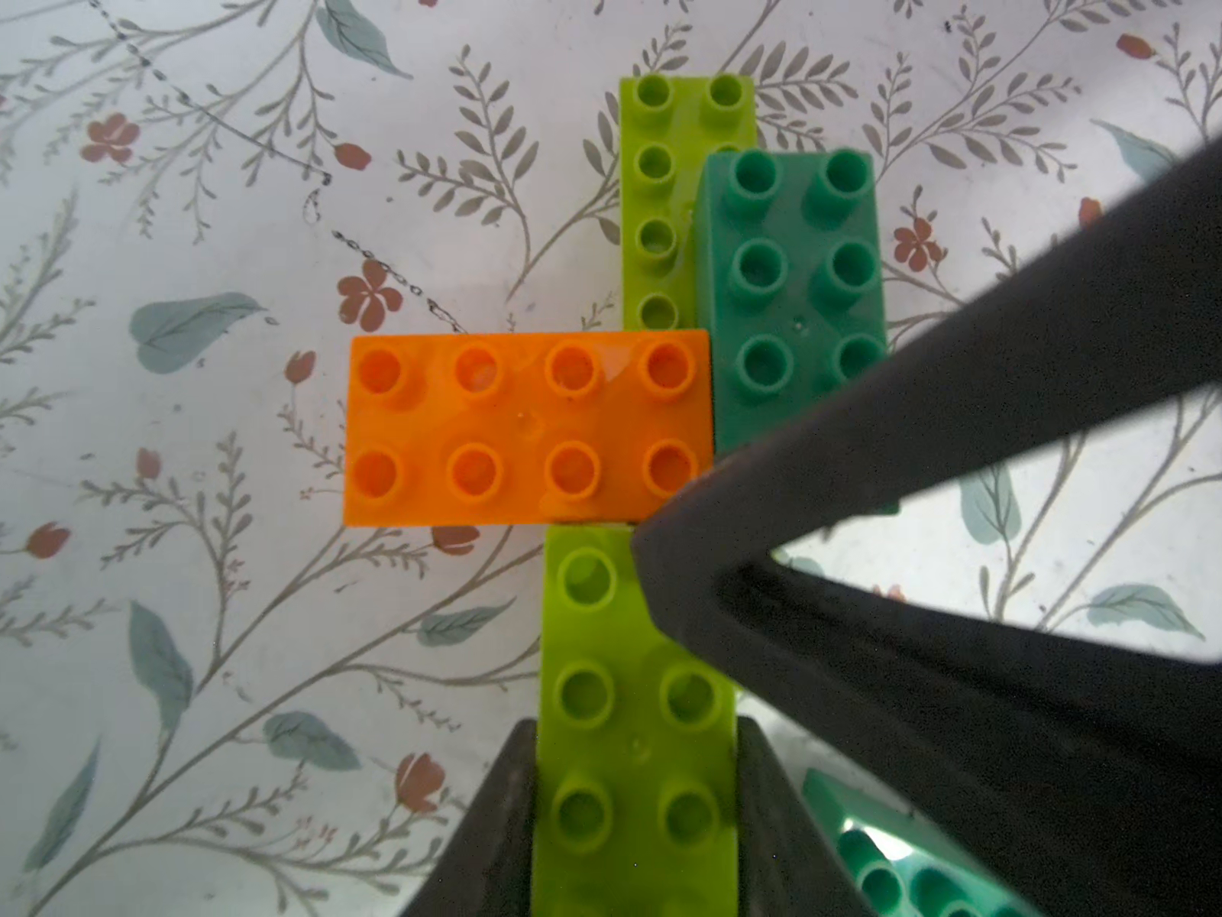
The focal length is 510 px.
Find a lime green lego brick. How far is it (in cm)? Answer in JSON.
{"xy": [634, 740], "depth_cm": 7.5}
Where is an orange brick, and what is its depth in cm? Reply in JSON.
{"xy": [567, 444], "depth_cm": 7.8}
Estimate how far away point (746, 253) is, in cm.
8.3
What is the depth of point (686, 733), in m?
0.075
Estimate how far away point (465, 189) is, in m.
0.131
